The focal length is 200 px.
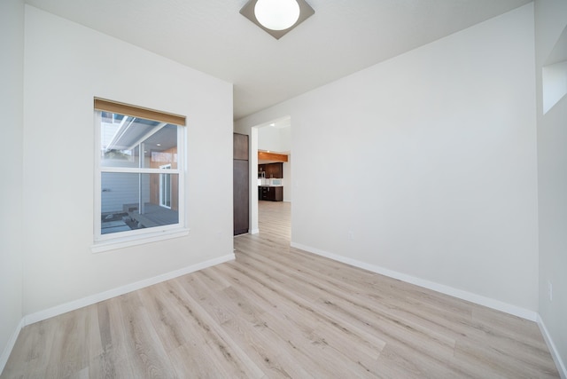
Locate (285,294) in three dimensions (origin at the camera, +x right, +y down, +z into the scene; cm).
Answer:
(2, 111, 217)

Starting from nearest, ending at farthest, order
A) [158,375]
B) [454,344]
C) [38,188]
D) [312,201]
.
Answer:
[158,375] < [454,344] < [38,188] < [312,201]

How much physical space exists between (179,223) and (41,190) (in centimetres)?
130

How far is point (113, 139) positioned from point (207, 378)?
2.45m

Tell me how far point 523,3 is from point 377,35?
44.2 inches

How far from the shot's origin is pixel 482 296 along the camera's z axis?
1.97 meters

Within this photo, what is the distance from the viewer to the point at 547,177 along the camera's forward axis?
5.07ft

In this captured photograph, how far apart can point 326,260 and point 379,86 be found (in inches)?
99.3

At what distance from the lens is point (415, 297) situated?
2.09m

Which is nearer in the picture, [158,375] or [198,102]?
[158,375]

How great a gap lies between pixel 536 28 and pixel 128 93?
12.5 ft

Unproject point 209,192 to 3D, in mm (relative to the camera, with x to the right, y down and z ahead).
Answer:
(-1060, 38, 2914)

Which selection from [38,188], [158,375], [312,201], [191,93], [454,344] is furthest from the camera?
[312,201]

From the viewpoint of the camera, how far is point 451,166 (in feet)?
6.98

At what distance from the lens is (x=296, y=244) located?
3705mm

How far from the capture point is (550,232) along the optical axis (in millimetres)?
1481

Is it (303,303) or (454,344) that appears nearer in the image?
(454,344)

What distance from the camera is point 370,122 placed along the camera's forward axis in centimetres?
272

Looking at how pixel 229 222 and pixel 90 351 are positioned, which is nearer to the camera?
pixel 90 351

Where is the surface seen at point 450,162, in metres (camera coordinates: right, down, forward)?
(1.75, -0.28, 2.13)

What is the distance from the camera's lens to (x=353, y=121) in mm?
2908

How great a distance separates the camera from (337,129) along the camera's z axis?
3.10 m

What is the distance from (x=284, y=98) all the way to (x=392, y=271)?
129 inches
